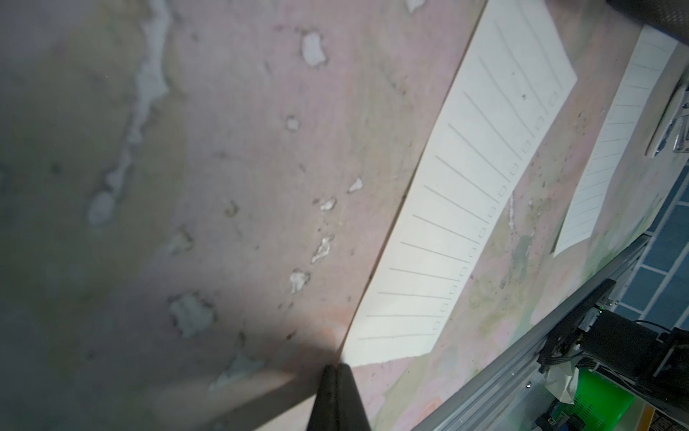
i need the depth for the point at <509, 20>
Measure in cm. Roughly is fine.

Looks like 7 centimeters.

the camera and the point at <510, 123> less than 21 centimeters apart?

Yes

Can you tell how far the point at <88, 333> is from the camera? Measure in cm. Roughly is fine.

5 centimeters from the camera.

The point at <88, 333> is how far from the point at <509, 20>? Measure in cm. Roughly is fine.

I get 13 centimeters.

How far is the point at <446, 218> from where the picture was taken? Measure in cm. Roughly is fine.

I'd estimate 10 centimeters.

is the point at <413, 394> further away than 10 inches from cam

No

